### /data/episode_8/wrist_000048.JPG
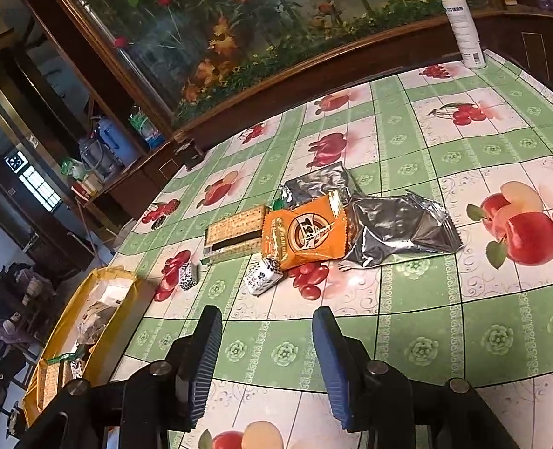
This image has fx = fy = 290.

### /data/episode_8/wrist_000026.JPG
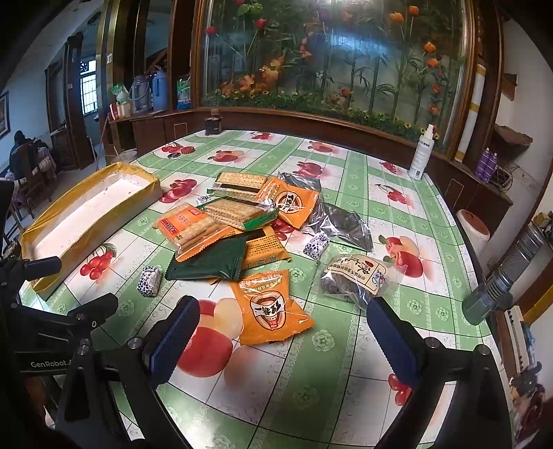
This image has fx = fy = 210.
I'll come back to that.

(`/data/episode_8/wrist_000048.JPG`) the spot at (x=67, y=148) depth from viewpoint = 1779 millimeters.
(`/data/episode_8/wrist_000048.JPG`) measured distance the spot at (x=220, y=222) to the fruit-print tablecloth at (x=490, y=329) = 292 millimeters.
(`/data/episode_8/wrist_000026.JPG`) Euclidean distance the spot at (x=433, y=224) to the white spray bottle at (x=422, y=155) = 245 millimeters.
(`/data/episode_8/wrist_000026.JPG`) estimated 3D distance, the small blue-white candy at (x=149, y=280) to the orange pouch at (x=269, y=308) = 133 millimeters.
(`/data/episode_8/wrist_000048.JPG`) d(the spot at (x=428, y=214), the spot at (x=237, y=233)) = 196 millimeters.
